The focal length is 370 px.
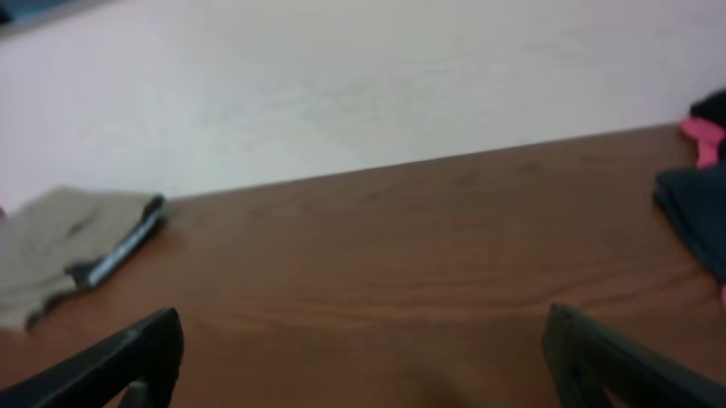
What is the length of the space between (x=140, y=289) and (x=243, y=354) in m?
0.228

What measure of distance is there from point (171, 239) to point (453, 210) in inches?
17.07

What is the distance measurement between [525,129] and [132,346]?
57.3 cm

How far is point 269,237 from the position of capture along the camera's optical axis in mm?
512

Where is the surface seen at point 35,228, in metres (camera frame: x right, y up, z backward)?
(-0.552, -0.044, -0.620)

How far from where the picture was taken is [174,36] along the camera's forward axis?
565mm

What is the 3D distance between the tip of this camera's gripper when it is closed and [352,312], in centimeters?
26.5

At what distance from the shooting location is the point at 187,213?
0.656 m

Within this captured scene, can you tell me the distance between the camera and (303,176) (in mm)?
652

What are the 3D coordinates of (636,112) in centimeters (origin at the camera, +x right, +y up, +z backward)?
(39.3, 12.7, -51.6)

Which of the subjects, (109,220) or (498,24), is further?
(109,220)

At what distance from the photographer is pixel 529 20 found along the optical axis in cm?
47.7

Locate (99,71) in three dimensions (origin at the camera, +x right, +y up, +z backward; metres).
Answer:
(-0.444, 0.223, -0.621)

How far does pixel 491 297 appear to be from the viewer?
1.067 ft

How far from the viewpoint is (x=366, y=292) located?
36.9 centimetres

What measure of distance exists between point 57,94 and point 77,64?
0.291 feet

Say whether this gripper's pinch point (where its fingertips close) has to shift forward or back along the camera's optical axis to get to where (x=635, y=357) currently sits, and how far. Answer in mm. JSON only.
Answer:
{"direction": "back", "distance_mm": 28}

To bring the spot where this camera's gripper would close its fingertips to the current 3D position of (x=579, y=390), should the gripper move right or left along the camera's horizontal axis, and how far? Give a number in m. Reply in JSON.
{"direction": "right", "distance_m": 0.048}

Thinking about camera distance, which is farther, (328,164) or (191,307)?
(328,164)

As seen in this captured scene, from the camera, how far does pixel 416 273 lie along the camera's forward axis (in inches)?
14.78

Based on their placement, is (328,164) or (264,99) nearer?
(264,99)

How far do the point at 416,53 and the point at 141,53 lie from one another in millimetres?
441

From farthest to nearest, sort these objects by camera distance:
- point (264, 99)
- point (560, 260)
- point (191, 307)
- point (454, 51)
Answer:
1. point (264, 99)
2. point (454, 51)
3. point (191, 307)
4. point (560, 260)

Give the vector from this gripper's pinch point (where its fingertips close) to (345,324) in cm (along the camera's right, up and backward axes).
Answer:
(-1.3, -7.8, -24.5)

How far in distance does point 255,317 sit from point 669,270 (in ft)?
1.237

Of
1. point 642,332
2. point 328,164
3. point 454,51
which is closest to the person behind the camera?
point 642,332

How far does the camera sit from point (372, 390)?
10.84 inches
